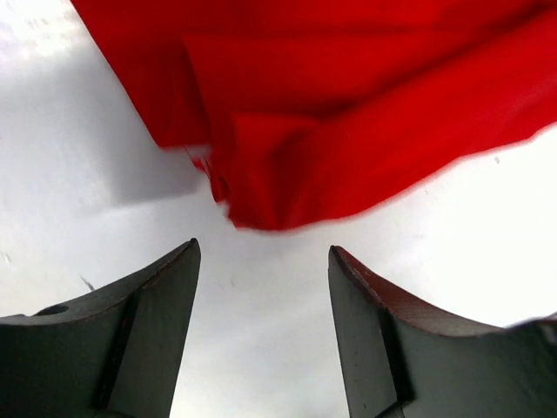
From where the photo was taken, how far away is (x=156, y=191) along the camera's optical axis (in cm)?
16.7

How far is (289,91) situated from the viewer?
0.155 m

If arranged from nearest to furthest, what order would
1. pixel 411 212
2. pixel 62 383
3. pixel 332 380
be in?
pixel 62 383
pixel 411 212
pixel 332 380

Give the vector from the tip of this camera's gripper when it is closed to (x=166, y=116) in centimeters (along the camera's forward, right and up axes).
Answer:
(0.1, -4.3, 6.0)

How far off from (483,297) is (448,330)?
1.124 ft

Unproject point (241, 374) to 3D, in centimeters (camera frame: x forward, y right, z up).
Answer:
(26.5, -2.8, -12.8)

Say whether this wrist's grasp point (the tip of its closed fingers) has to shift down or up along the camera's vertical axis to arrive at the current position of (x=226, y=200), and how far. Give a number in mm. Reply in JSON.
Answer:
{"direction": "up", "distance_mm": 23}

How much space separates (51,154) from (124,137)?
0.030 meters

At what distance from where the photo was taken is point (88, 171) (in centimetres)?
15.1

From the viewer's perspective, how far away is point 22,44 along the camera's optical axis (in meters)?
0.122

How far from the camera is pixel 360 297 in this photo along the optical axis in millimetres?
94

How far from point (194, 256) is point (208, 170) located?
0.159 feet

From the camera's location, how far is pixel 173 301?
0.114 meters

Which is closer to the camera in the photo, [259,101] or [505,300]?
[259,101]

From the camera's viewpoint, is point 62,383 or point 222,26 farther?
point 222,26

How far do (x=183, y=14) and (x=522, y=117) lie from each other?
0.213 m

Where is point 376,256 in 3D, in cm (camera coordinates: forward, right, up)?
(25.1, 7.3, -3.3)

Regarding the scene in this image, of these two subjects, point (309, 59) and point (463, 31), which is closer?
point (309, 59)

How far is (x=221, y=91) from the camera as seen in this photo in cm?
14.8

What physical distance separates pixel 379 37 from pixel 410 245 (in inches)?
6.15

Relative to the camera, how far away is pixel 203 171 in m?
0.171

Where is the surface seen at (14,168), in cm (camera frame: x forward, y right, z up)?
(14.1, -11.0, 1.8)

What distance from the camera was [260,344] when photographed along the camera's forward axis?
0.255 metres

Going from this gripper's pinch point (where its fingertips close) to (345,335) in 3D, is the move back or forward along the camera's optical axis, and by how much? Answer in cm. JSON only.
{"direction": "back", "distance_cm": 3.5}

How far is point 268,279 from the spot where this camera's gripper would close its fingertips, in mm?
79

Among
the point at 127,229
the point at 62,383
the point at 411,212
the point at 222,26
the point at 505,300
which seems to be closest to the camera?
the point at 62,383

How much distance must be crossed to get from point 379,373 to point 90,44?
0.148 m
